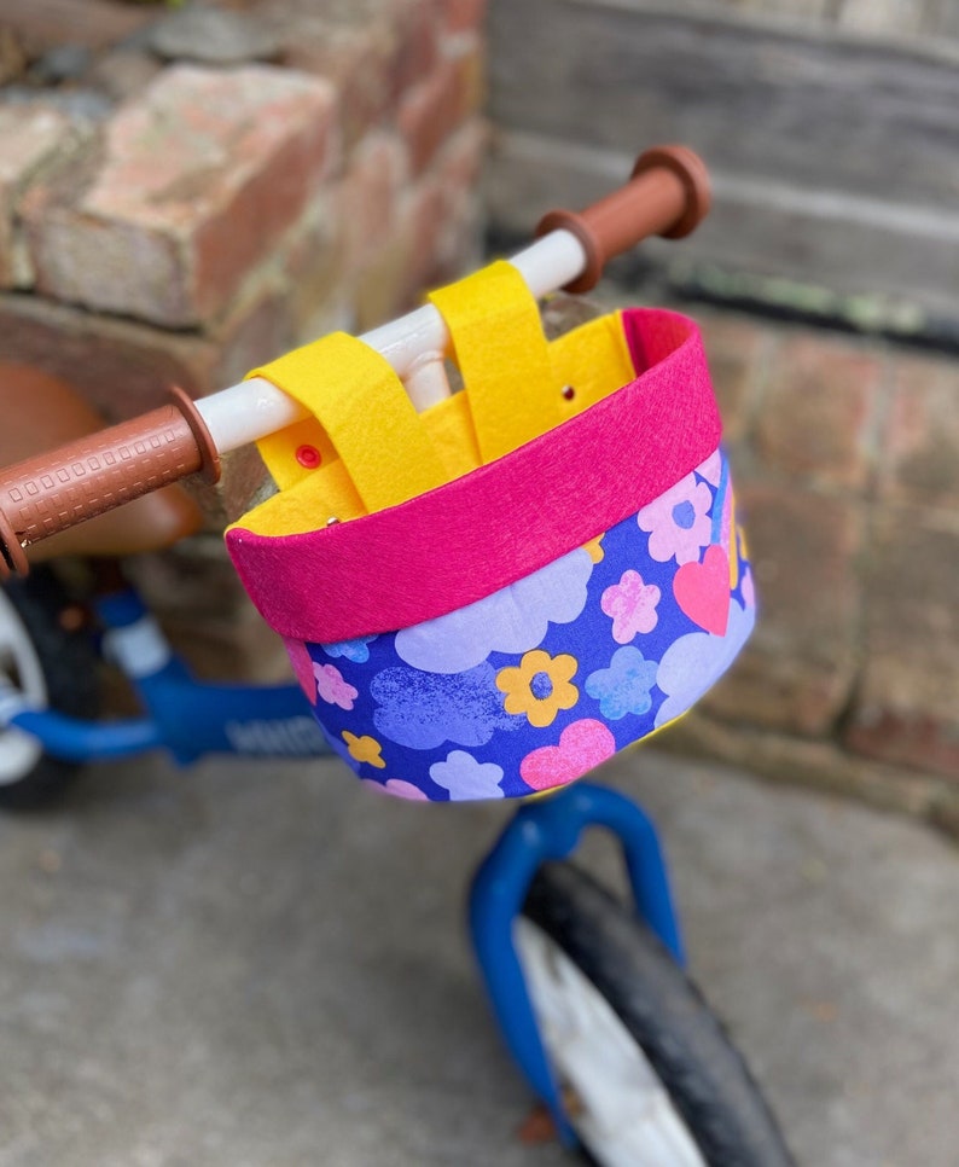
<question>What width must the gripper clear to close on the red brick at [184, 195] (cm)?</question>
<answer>11.5 cm</answer>
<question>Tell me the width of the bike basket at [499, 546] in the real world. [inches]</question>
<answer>8.2 in</answer>
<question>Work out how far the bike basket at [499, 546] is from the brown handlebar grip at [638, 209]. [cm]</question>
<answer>20.9 cm</answer>
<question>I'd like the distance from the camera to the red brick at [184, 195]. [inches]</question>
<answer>39.1 in</answer>
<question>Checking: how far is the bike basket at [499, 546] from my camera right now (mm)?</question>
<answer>695 mm</answer>
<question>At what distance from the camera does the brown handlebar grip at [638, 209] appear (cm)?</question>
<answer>82.1 cm</answer>
